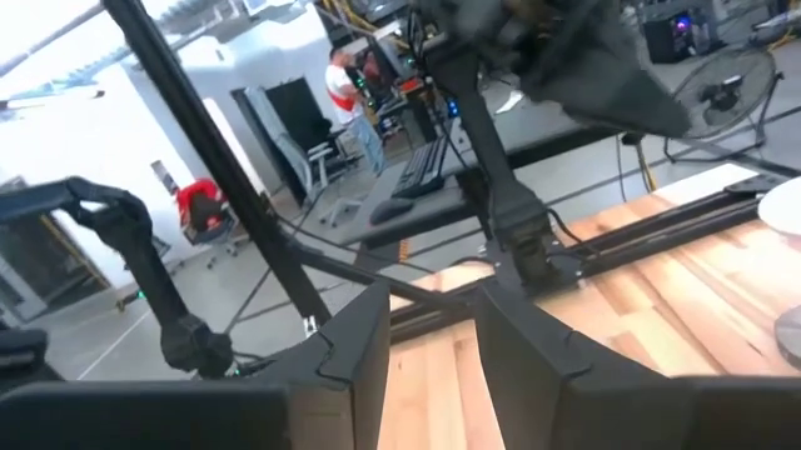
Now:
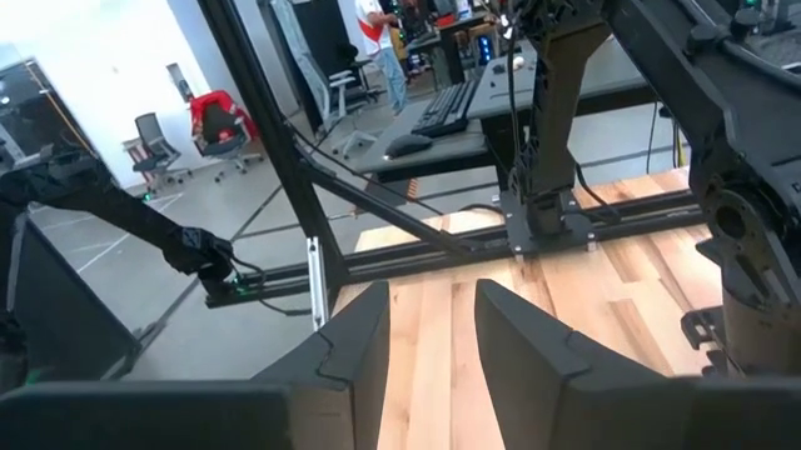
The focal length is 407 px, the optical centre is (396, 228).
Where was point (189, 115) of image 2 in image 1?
[176, 207]
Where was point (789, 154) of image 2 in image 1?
moved
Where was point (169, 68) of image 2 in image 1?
[153, 165]
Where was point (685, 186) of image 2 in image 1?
[659, 210]
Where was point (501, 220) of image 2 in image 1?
[490, 270]
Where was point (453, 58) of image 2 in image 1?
[423, 116]
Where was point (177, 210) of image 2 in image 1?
hidden
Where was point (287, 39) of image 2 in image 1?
[263, 123]
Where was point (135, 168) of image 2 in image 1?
[126, 267]
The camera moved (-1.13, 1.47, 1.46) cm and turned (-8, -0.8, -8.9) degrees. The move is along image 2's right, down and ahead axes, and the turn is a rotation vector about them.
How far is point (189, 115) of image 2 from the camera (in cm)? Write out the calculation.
Match in image 1: (176, 207)
Lens distortion: small
With the camera's turn undone = (176, 207) rotated by (8, 0.8, 8.9) degrees = (189, 116)
Parallax in y = 116 − 115 = 1 px, too small to triangulate
Depth by eye ≈ 503.8 cm
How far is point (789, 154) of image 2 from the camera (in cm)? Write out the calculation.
Match in image 1: it moved, so can't triangulate
Depth by eye ≈ 19.4 cm
